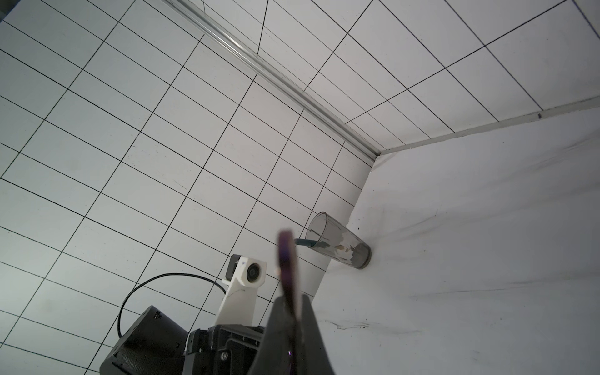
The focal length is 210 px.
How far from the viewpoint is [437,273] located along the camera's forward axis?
0.335 meters

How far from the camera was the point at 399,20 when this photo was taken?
1.061 ft

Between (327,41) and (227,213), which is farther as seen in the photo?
(227,213)

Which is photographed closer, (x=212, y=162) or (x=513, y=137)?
(x=513, y=137)

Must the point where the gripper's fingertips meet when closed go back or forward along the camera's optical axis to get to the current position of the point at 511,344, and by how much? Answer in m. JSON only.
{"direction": "forward", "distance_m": 0.136}

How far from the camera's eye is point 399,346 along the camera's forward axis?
0.333 m

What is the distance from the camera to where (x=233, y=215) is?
58.4 centimetres

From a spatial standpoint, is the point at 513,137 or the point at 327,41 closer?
the point at 513,137

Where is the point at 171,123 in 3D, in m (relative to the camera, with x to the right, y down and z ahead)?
(-0.311, -0.154, 0.545)

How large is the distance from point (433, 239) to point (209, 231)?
0.512m

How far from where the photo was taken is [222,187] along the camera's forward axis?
1.896 feet

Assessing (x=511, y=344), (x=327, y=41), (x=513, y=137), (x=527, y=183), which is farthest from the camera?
(x=327, y=41)

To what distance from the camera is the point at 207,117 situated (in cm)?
57.1

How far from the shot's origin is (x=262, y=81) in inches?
24.26

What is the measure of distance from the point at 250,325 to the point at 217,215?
1.238 ft

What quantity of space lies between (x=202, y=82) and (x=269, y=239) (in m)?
0.445

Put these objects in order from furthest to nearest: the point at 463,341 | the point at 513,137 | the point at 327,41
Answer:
the point at 327,41, the point at 513,137, the point at 463,341

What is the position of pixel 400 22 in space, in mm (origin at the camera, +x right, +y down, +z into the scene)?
(170, -240, 326)

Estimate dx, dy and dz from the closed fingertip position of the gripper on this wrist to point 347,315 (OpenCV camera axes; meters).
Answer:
(0.122, 0.210, 0.365)

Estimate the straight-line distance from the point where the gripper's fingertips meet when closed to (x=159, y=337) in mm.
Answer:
240

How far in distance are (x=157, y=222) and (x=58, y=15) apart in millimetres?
498

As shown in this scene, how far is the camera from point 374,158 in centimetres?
69.5

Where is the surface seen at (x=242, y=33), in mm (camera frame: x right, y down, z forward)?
(-127, -373, 546)

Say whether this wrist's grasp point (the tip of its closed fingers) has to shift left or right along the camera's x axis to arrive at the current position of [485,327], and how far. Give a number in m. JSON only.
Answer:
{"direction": "right", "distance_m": 0.237}

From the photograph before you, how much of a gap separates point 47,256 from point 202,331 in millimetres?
519

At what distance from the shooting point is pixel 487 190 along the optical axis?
1.083ft

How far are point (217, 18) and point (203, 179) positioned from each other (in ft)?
1.291
